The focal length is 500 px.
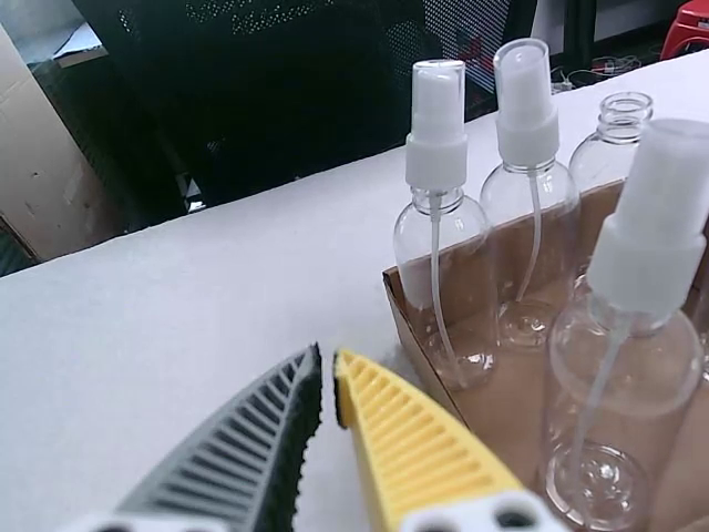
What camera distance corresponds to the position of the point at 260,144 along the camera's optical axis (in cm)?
61.4

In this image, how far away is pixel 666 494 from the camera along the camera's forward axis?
19.4 centimetres

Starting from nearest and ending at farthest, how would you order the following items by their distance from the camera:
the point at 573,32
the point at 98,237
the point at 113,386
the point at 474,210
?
the point at 474,210 → the point at 113,386 → the point at 98,237 → the point at 573,32

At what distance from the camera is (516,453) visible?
22.0 centimetres

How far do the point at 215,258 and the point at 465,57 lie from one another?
1.274 ft

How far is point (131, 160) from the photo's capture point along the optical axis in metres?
1.62

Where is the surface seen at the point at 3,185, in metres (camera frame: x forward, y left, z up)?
(0.980, 0.688, 0.158)

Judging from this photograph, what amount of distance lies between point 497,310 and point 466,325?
1.8 centimetres

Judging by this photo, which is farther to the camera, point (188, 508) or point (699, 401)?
point (699, 401)

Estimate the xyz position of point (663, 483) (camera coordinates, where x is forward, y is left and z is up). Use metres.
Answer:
(0.198, -0.122, -0.086)

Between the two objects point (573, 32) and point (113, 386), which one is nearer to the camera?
point (113, 386)

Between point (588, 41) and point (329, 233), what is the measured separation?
2.22 metres

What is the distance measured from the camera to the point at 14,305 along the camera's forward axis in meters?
0.40

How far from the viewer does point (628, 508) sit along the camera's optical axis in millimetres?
189

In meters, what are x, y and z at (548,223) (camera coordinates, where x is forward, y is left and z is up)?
(0.221, -0.086, 0.019)

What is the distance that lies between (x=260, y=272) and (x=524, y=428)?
0.21 metres

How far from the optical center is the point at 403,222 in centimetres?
21.0

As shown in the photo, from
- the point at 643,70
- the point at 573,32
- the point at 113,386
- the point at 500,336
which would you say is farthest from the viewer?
the point at 573,32

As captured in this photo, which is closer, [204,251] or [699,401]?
[699,401]

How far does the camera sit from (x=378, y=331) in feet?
0.96

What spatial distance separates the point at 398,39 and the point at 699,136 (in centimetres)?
49.9

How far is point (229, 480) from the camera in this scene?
0.09 metres

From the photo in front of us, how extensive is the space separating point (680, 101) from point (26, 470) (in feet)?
1.78
